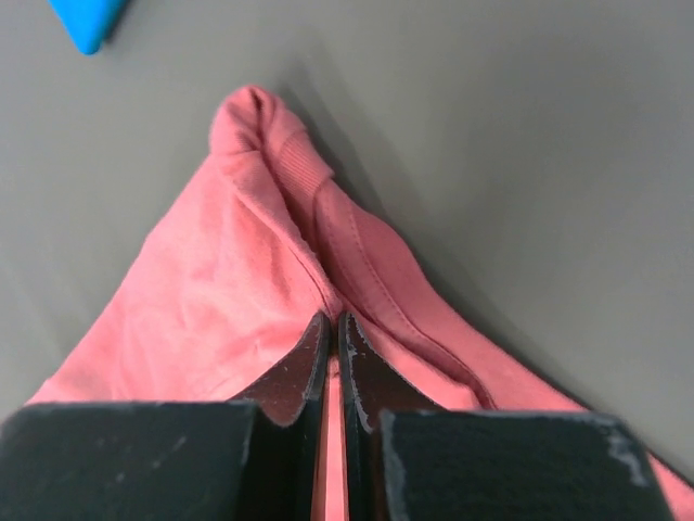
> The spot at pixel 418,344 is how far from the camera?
15.5 centimetres
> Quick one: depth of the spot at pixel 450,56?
13.6 centimetres
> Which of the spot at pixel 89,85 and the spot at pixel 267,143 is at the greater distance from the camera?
the spot at pixel 89,85
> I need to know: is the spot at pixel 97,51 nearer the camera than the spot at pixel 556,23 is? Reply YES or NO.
NO
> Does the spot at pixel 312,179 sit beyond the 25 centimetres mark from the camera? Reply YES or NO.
NO
